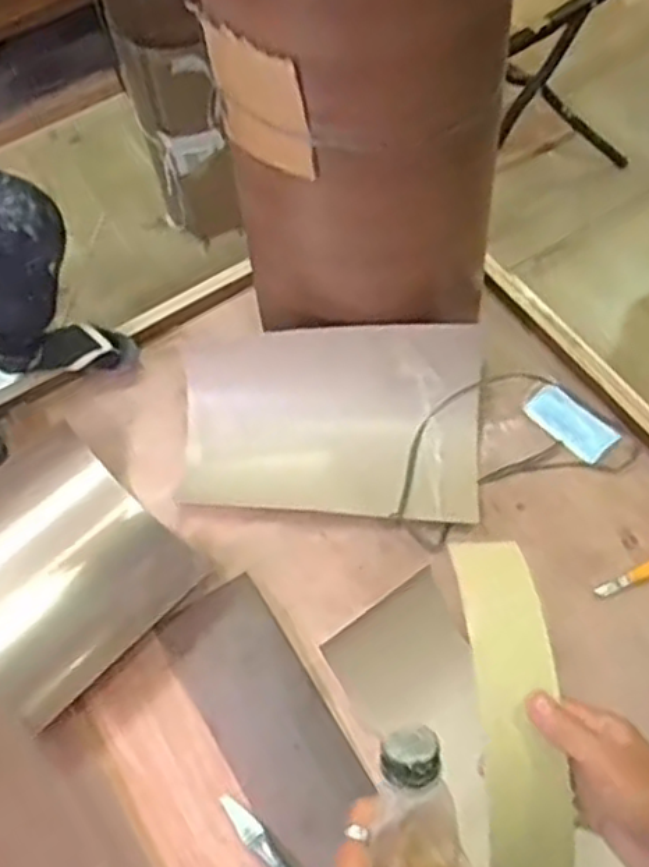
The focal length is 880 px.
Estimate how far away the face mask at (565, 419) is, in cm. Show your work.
Endpoints: (533, 393), (607, 453)
Real size ≈ 20.0 cm
Size in the image = √((607 - 533)² + (453 - 393)²) = 95 px
Depth = focal length · real size / size in the image = 880 · 20.0 / 95 = 185.3 cm
